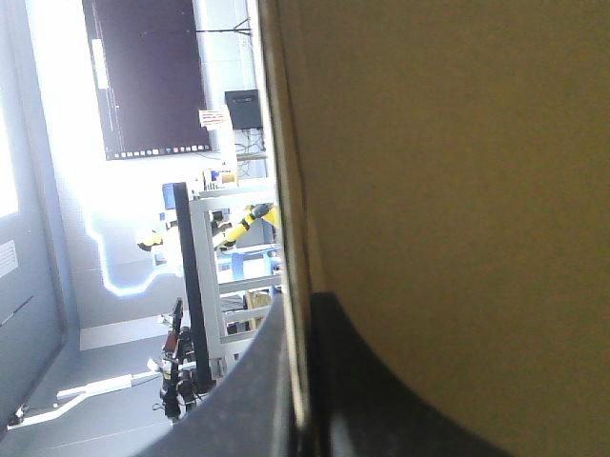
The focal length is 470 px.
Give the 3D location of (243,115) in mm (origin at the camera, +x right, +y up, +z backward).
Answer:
(-570, 885, -4655)

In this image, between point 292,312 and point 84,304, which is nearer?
point 292,312

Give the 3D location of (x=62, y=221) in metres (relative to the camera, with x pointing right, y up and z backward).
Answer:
(-2.483, -0.171, -4.944)

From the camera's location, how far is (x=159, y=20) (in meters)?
4.825

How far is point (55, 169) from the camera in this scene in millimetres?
4852

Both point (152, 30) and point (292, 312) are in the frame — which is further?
point (152, 30)

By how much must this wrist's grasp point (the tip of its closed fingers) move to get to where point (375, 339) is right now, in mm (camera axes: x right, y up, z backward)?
(22, -12, -33)

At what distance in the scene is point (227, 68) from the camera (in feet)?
16.631

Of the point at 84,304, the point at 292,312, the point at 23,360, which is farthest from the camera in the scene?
the point at 84,304

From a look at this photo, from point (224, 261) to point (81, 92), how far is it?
235.3cm

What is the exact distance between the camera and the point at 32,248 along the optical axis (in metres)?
4.693

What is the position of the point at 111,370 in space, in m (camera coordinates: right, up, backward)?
(-1.944, -1.710, -4.888)

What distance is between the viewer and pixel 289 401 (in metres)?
0.076

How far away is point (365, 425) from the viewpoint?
0.065 m

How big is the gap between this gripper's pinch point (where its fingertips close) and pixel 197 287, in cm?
180.1

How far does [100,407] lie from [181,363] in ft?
9.881

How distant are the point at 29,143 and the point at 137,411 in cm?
282.0

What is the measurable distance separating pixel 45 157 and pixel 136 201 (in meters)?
0.968

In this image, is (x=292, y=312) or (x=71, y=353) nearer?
(x=292, y=312)

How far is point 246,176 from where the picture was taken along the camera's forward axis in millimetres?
4778

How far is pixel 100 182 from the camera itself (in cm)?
497.7

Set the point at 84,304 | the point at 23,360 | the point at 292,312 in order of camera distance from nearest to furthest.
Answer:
the point at 292,312 → the point at 23,360 → the point at 84,304

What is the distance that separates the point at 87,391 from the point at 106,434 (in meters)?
1.776

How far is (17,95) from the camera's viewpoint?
183.07 inches

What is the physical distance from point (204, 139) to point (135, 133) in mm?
696

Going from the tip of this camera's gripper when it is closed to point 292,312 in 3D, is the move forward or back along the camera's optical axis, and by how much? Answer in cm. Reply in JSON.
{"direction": "back", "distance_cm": 2.0}

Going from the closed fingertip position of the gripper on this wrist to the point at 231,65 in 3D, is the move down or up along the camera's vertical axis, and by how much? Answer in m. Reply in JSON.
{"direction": "up", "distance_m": 1.536}
